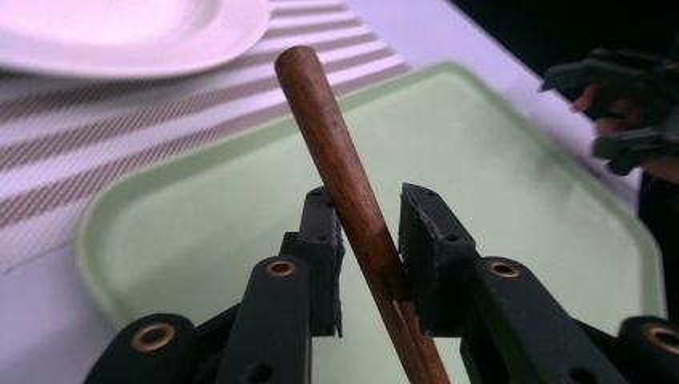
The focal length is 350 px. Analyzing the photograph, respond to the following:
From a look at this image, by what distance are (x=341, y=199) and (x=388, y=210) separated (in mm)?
123

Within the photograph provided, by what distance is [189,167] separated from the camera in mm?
156

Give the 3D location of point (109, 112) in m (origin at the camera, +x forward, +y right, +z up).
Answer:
(0.163, -0.108, 0.038)

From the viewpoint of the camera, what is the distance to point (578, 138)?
17.11 inches

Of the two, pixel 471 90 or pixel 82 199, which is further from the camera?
pixel 471 90

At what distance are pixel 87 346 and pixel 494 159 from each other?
0.298 metres

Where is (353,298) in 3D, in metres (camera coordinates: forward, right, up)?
(0.162, 0.006, -0.050)

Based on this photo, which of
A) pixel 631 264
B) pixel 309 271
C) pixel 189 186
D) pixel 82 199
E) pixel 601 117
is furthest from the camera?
pixel 601 117

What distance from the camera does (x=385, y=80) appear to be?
273 mm

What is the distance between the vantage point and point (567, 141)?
1.355 ft

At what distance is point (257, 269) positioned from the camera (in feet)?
0.224

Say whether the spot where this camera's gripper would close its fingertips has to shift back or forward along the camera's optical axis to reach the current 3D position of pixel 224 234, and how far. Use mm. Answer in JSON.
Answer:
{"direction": "forward", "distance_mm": 39}

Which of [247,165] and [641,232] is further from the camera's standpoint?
[641,232]

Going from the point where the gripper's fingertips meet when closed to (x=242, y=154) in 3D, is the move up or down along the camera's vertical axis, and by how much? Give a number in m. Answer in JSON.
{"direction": "up", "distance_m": 0.027}

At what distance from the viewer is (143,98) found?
176mm

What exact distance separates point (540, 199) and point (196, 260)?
28.0 centimetres

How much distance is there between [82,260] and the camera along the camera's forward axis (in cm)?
11.2

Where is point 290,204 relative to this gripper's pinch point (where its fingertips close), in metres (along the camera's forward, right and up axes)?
(0.064, -0.035, 0.001)

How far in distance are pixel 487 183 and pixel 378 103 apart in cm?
10.7

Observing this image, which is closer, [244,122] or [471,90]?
[244,122]

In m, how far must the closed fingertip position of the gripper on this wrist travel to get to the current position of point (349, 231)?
0.025

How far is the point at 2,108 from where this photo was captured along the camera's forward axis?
0.142 metres

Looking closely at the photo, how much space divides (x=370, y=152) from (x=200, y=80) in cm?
11.2

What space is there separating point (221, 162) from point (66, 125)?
0.066 metres

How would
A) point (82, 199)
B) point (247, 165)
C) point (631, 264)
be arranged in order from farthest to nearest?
point (631, 264), point (247, 165), point (82, 199)

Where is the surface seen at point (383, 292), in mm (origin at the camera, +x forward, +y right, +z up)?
(90, 11, -26)

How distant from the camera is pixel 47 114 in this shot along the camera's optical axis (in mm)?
149
